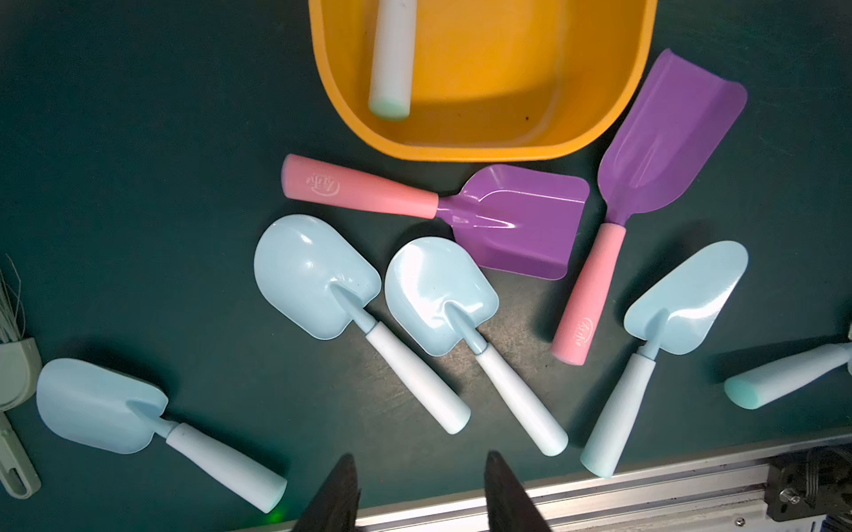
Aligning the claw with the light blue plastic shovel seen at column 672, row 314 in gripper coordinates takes 20.9 cm right and 4.8 cm down.
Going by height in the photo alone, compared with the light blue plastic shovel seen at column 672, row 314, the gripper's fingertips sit lower.
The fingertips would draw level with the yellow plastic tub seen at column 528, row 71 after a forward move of 17.9 cm.
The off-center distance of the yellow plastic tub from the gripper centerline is 7.3 cm right.
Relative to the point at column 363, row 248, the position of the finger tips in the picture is lower.
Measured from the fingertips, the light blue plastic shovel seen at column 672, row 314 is 26.0 cm away.
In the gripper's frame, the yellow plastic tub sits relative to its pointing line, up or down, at 11.5 cm up.
